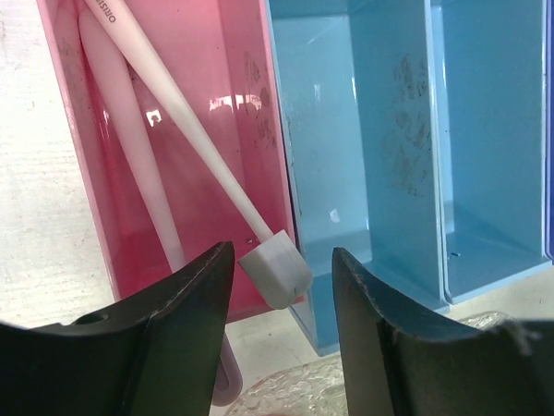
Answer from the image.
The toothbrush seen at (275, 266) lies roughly 0.4 in from the fingertips.
